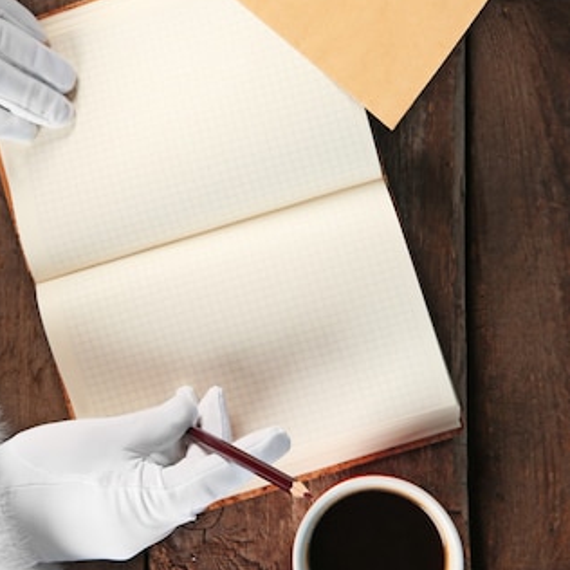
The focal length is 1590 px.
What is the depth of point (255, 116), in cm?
87.8
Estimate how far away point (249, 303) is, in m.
0.877
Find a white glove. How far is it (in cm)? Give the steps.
Location: (121, 478)
Opposite edges: (9, 504), (284, 435)
Size in pixels = sqrt((284 - 9)**2 + (504 - 435)**2) = 284 px
Real size ~ 14.7 cm
Depth = focal length * real size / size in pixels = 1590 * 14.7 / 284 = 82.3 cm
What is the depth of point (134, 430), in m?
0.838
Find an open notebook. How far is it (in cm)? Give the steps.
Location: (224, 233)
Opposite edges: (65, 9), (379, 453)
Size in pixels = sqrt((379 - 65)**2 + (453 - 9)**2) = 544 px
Real size ~ 30.1 cm
Depth = focal length * real size / size in pixels = 1590 * 30.1 / 544 = 88.0 cm
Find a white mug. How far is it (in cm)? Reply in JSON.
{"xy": [376, 565], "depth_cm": 84.4}
